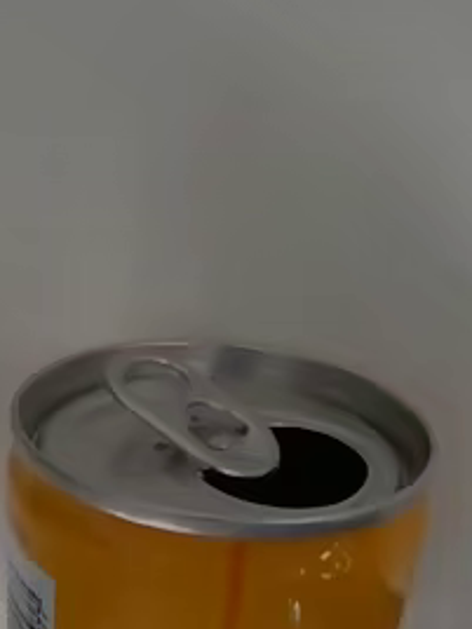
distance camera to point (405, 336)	14 cm.
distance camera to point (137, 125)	13 cm.
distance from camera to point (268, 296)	14 cm.
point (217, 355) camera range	14 cm.
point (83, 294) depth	14 cm.
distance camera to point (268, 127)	13 cm.
